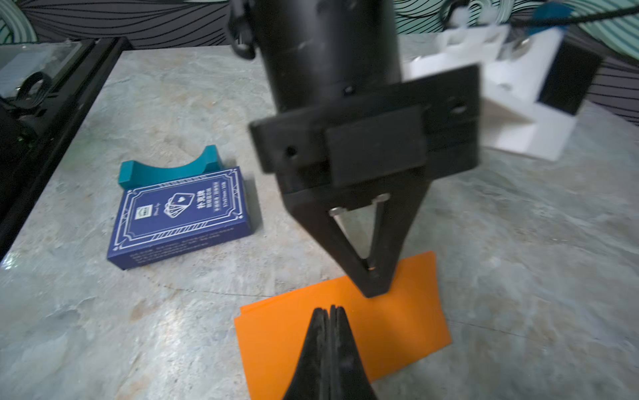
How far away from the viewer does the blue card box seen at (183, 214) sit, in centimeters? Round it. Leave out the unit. 17
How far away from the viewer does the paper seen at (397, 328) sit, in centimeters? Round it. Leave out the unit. 14
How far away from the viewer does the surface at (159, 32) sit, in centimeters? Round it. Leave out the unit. 43
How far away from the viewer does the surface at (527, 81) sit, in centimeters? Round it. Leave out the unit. 10
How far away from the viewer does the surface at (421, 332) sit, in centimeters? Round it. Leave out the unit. 14
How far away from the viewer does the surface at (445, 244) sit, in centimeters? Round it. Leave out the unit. 19
